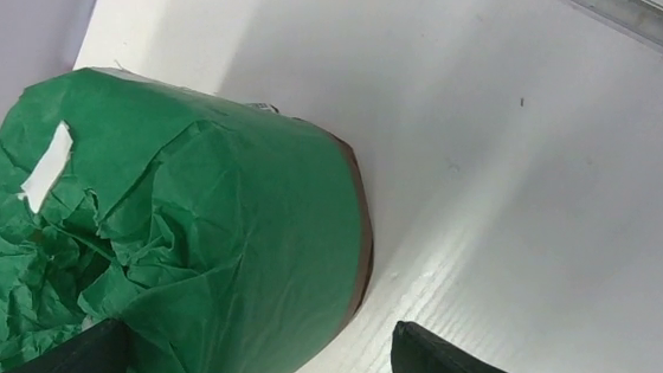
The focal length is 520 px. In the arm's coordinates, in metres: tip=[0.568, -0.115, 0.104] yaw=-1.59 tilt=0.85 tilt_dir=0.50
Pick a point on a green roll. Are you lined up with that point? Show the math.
Green roll: at (169, 217)
Spot straight below the gripper: (258, 327)
Offset right in the picture ≈ -0.007 m
Offset up in the picture ≈ 0.034 m
Picture right, in the arm's axes = (cos(yaw), sin(yaw)) = (cos(-1.59), sin(-1.59)) = (-0.019, -1.000)
Picture up, in the arm's axes = (-sin(yaw), cos(yaw)) = (1.000, -0.019)
Move = offset right × picture right + offset up × picture up = -0.007 × (-0.019, -1.000) + 0.034 × (1.000, -0.019) = (0.034, 0.006) m
Target = tip + move = (0.568, -0.115) + (0.034, 0.006) = (0.602, -0.109) m
Length of the move = √(0.034² + 0.006²) = 0.035 m
Lined up (within 0.02 m)? 0.035 ≥ 0.02, so no
